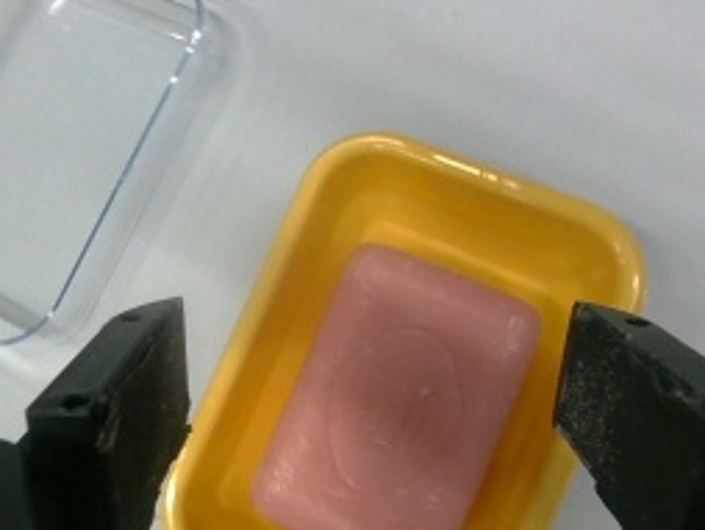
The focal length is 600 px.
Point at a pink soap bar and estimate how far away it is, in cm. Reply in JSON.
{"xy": [398, 409], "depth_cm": 14.7}
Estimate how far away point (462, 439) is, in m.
0.144
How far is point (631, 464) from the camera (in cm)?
8.3
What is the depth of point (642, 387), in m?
0.081
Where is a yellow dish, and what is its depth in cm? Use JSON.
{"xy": [398, 195], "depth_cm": 17.4}
